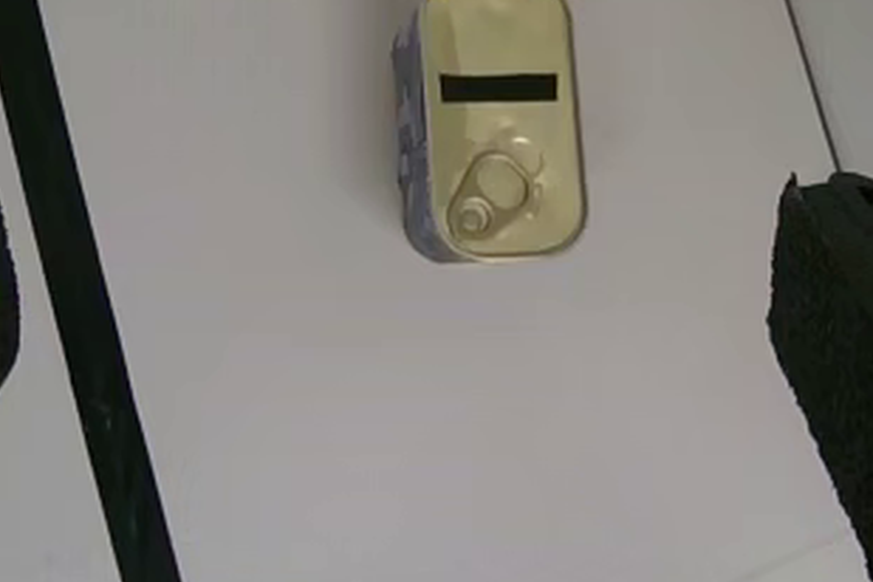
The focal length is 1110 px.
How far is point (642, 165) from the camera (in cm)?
44.6
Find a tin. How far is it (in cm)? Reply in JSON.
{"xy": [507, 125], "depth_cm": 38.2}
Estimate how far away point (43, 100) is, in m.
0.37
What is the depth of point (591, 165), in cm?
43.8
